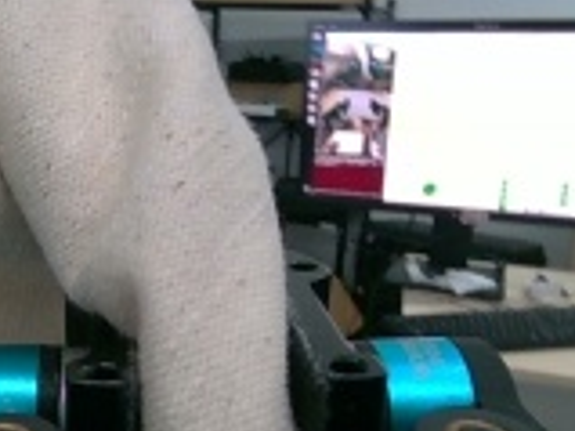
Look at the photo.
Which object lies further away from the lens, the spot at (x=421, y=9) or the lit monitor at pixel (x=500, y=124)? spot at (x=421, y=9)
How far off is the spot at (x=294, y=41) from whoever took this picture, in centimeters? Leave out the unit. 321.6
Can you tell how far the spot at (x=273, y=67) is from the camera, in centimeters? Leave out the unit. 313.0
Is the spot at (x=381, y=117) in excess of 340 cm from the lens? Nope
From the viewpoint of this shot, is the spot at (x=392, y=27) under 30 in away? Nope
